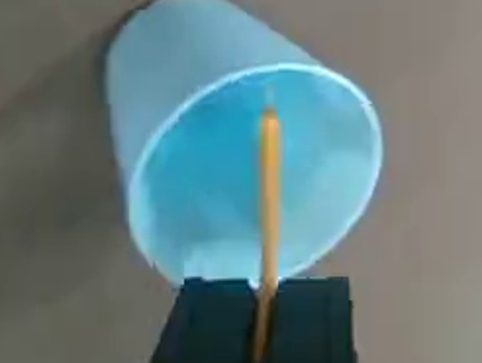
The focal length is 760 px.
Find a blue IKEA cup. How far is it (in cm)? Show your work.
Position in the image: (194, 67)
Opposite edges: (117, 153), (376, 114)
Span in pixels = sqrt((376 - 117)**2 + (153 - 114)**2) = 262 px
True span ~ 7.3 cm
Depth = focal length * true span / span in pixels = 760 * 7.3 / 262 = 21.2 cm
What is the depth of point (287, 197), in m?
0.249
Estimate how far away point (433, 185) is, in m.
0.354
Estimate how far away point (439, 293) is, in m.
0.384
